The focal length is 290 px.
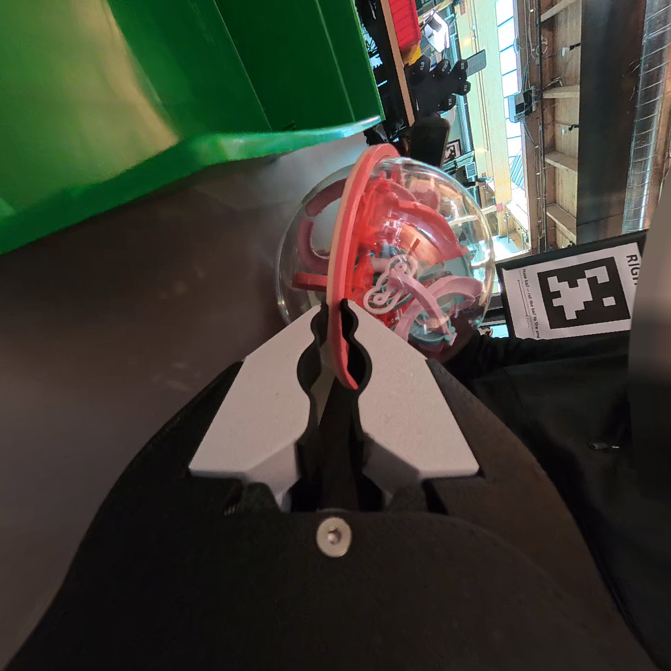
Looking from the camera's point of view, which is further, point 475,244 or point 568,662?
point 475,244

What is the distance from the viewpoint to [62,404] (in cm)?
10.4

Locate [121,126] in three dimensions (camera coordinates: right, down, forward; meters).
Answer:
(-0.105, -0.103, 0.143)

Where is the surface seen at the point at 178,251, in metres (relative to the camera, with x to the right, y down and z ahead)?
(-0.086, -0.046, 0.160)

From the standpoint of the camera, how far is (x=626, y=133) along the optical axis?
10.269ft

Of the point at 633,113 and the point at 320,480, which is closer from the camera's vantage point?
the point at 320,480

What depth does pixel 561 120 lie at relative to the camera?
4938 mm

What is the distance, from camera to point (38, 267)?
10.5 centimetres

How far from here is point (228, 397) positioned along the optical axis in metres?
0.08

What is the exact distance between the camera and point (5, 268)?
97 mm

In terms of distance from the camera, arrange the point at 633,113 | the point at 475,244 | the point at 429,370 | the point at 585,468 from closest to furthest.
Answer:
the point at 429,370 < the point at 475,244 < the point at 585,468 < the point at 633,113

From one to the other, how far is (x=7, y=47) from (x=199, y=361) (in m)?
0.14

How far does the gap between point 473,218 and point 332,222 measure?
22.1cm

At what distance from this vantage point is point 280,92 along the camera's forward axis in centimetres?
25.9

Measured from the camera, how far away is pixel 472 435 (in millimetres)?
71

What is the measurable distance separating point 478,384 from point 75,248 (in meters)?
0.46

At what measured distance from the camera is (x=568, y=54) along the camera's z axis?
4.31 meters

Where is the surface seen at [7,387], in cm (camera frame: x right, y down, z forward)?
(-10.4, 1.7, 9.3)

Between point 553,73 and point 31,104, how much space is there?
7.31 meters

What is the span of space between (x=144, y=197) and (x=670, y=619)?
1.387 feet

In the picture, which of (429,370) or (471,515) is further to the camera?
(429,370)

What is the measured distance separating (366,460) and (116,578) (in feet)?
0.16

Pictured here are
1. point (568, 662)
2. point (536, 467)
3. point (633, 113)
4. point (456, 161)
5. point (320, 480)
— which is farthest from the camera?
point (633, 113)
